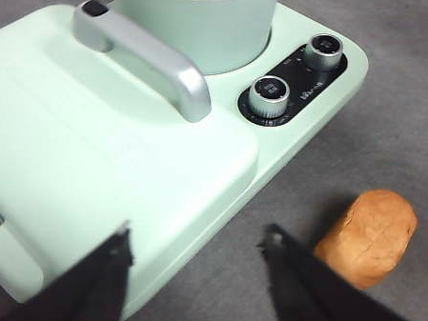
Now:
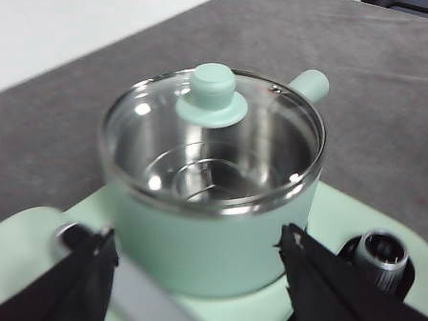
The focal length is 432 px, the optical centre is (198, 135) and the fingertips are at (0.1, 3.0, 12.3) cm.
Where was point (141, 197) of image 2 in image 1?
out of view
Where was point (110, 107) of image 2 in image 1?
out of view
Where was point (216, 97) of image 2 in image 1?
out of view
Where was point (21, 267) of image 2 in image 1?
[53, 37]
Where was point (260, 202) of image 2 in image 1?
out of view
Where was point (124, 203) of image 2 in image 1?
out of view
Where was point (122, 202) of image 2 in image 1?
out of view
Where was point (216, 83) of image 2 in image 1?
out of view
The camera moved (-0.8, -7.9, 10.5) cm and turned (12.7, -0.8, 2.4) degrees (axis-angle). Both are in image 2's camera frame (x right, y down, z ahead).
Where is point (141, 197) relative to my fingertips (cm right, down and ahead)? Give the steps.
Match in image 1: out of view, so can't triangulate
Depth by eye ≈ 25.8 cm
Right of the camera = (x - centre x) × depth / focal length = (141 - 198) × 25.8 / 432 = -3.4 cm
Down from the camera = (y - centre y) × depth / focal length = (197 - 135) × 25.8 / 432 = 3.7 cm
Offset = (right, down, depth) - fingertips = (-3.4, 3.7, 25.8) - (0.1, 3.0, 12.3) = (-3.5, 0.7, 13.5) cm
Is that point where the fingertips would close? no
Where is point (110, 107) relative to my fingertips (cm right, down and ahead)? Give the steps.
Match in image 1: out of view, so can't triangulate
Depth by eye ≈ 30.8 cm
Right of the camera = (x - centre x) × depth / focal length = (110 - 198) × 30.8 / 432 = -6.3 cm
Down from the camera = (y - centre y) × depth / focal length = (107 - 135) × 30.8 / 432 = -2.0 cm
Offset = (right, down, depth) - fingertips = (-6.3, -2.0, 30.8) - (0.1, 3.0, 12.3) = (-6.4, -5.0, 18.5) cm
Is that point where the fingertips would close? no
